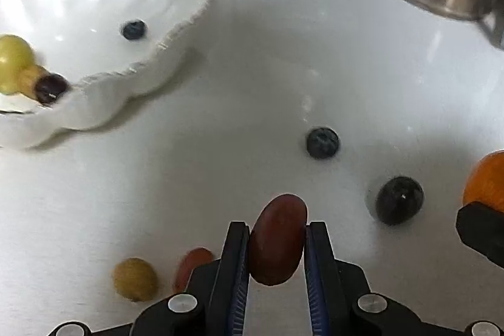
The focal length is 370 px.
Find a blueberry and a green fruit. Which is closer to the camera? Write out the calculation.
Blueberry: at (400, 197), depth ≈ 20.0 cm
Green fruit: at (8, 54), depth ≈ 23.3 cm
Depths: 20.0 < 23.3
Answer: blueberry
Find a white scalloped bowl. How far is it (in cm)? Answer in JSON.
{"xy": [69, 5], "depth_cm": 34.1}
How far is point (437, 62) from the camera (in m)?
0.33
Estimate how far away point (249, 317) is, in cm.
17.2
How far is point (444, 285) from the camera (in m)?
0.19
